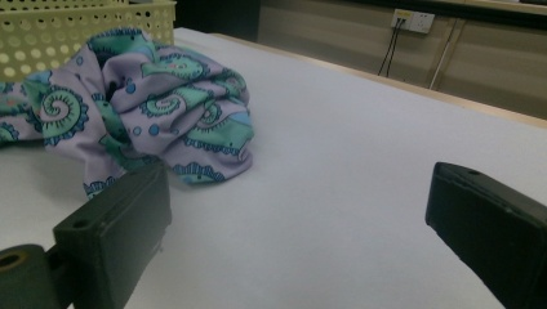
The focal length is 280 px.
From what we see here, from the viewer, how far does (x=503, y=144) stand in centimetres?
30.0

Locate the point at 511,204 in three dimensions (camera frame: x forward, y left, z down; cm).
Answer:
(6.6, -5.7, 1.2)

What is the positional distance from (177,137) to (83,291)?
156mm

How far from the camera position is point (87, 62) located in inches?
7.73

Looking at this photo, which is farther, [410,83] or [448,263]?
[410,83]

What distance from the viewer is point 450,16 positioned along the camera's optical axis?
1.136 metres

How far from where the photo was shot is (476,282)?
163 millimetres

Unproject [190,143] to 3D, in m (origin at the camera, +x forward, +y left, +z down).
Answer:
(0.214, 0.063, -0.008)

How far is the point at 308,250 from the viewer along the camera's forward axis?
174 millimetres

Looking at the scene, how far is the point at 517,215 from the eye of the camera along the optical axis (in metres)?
0.063

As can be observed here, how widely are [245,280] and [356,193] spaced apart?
0.110 metres

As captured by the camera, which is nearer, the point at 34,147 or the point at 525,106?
the point at 34,147

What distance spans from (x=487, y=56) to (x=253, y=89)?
1.258 m

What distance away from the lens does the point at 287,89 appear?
1.262ft

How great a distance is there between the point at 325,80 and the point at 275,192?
0.876ft

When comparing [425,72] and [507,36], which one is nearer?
[507,36]

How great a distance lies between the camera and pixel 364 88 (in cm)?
41.0

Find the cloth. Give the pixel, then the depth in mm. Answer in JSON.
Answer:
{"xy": [147, 110], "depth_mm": 201}
